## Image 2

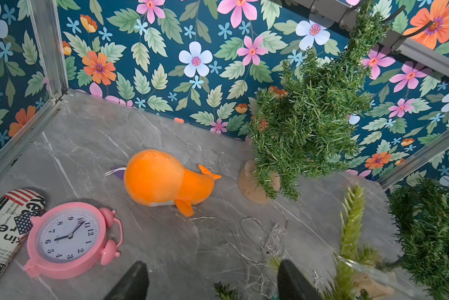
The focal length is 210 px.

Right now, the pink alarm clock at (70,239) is 34 centimeters from the gripper tips.
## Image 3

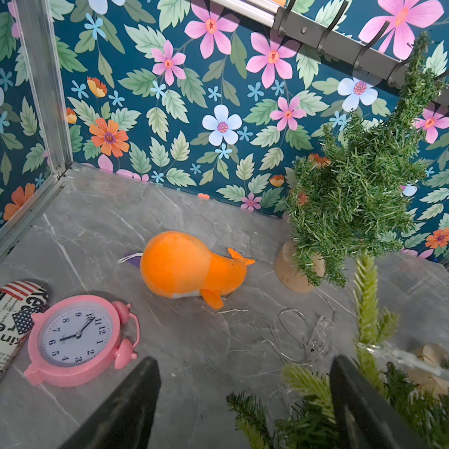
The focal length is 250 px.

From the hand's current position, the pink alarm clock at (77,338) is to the left.
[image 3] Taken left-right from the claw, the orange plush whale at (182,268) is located 11 centimeters to the left.
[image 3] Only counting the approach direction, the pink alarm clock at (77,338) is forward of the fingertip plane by 18 centimeters.
